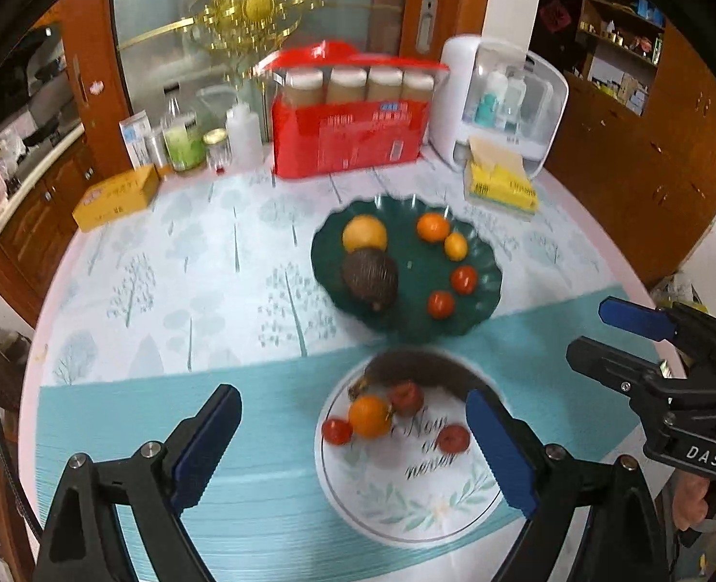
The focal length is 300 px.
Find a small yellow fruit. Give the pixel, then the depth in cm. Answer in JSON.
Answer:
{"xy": [456, 246], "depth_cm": 37.0}

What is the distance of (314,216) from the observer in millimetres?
428

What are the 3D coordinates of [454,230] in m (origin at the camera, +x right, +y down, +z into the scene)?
(0.139, -0.088, 0.406)

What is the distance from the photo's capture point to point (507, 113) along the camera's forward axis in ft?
1.524

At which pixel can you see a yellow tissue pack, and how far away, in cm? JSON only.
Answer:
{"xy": [499, 185], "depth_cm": 44.7}

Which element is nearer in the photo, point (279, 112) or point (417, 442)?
point (417, 442)

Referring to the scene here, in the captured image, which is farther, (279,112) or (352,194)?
(352,194)

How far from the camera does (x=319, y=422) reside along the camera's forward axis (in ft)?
0.832

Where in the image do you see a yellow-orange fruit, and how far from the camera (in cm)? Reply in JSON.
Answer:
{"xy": [364, 233], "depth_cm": 34.1}

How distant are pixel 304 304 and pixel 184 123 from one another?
423mm

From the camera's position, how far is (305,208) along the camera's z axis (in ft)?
1.440

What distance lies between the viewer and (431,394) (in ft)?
0.913

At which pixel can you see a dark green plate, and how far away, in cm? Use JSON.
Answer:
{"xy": [482, 294], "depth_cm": 34.2}

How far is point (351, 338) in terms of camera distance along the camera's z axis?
0.311m

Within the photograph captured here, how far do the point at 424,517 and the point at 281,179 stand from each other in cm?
52.9

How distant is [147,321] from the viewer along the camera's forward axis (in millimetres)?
298

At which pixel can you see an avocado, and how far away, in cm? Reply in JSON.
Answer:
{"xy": [370, 279], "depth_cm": 29.5}

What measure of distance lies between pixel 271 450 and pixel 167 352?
0.163 meters

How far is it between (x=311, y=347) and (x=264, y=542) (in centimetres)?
20.3

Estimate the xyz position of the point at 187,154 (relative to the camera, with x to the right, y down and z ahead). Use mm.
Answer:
(-321, -267, 456)

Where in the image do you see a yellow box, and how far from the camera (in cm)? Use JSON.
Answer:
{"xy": [116, 197], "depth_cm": 39.0}

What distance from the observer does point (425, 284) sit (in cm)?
35.6

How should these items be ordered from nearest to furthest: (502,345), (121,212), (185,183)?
(502,345) → (121,212) → (185,183)
